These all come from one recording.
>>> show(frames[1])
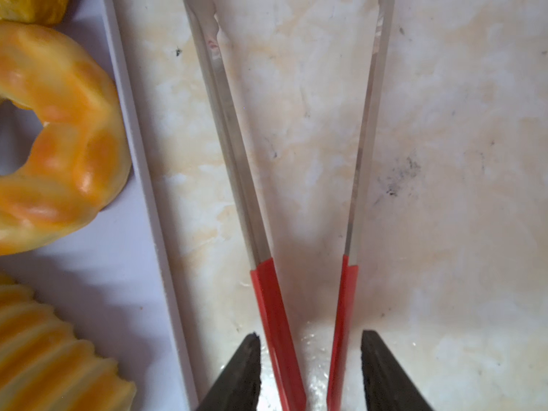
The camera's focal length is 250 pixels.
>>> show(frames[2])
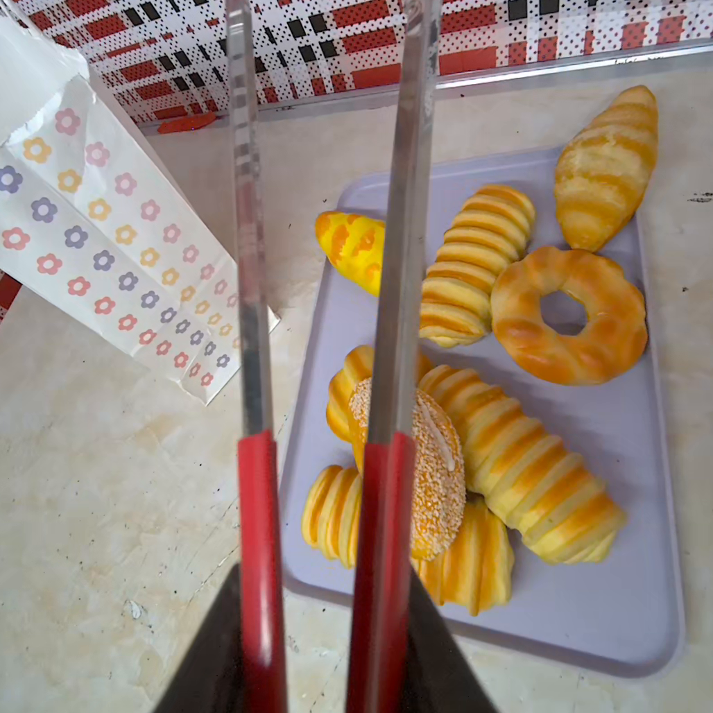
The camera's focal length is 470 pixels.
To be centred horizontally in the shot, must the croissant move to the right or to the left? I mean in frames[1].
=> Right.
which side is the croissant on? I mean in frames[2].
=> Right.
